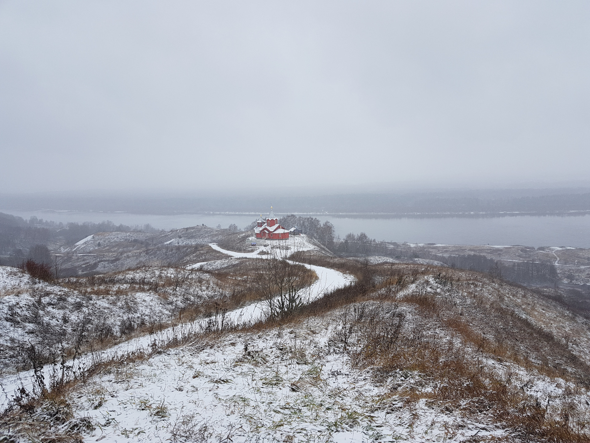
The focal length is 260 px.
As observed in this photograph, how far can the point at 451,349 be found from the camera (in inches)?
312

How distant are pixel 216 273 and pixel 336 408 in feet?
69.7

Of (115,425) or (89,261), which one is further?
(89,261)

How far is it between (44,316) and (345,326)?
11.7m

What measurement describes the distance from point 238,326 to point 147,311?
686 cm

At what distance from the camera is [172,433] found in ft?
12.6

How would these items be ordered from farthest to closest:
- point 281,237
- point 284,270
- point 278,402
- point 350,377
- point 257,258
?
point 281,237
point 257,258
point 284,270
point 350,377
point 278,402

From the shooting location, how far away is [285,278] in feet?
45.2

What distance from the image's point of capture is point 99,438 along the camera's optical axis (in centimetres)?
369

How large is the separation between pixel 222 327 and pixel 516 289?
102 ft

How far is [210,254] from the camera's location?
51.1 metres

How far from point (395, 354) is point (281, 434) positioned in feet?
13.7

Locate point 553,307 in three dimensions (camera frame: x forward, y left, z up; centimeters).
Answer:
(2509, -2489, -825)

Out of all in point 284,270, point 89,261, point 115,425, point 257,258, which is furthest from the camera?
point 89,261

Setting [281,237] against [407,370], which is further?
[281,237]

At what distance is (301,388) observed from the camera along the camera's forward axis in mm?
5355

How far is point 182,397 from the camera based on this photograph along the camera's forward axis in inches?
193

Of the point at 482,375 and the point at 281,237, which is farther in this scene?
the point at 281,237

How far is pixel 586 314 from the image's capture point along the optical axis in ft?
89.4

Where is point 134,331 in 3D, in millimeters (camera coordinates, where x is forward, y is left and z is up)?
(10586, 6527, -4466)

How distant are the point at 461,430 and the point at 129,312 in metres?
14.0

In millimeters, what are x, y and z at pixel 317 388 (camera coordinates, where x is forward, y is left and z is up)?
(5391, -474, -3457)

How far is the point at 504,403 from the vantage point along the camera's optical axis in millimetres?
4891
